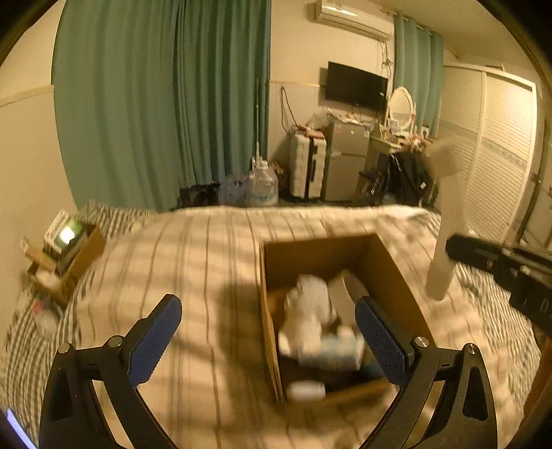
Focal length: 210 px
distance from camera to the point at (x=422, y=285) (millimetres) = 311
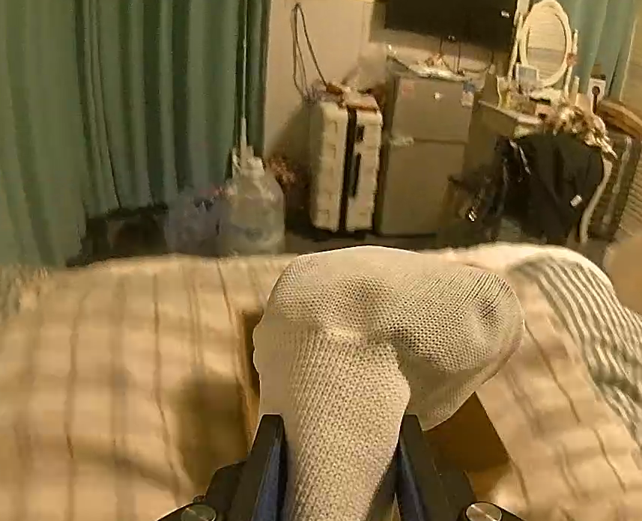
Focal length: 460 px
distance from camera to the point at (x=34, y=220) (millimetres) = 1475
